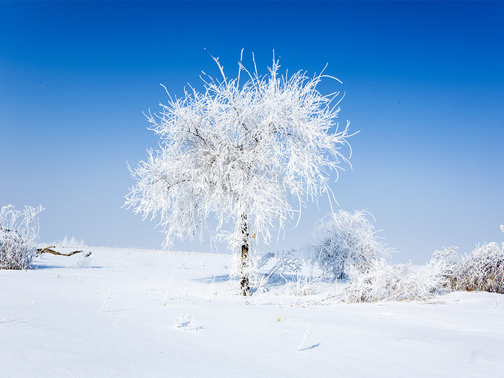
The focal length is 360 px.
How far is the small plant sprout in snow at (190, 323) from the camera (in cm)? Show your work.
Opposite edges: (174, 324), (203, 326)
Real span ≈ 28.2 cm
Span in pixels = √((203 - 174)² + (326 - 324)²) = 29 px
Distance = focal length × real span / span in pixels = 360 × 28.2 / 29 = 350.1 cm
